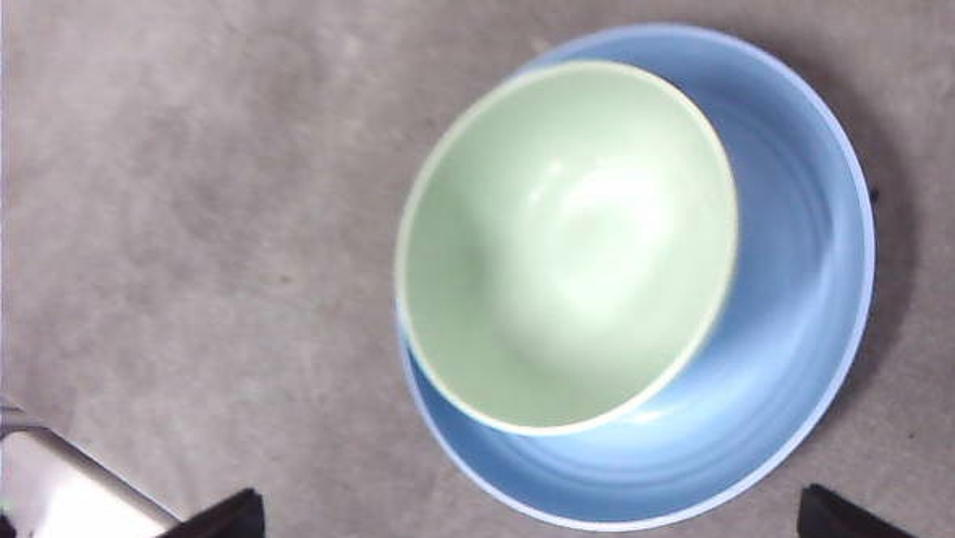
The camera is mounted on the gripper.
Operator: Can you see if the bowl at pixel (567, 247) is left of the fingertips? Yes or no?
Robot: no
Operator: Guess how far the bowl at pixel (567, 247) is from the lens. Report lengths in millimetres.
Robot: Its depth is about 319 millimeters.
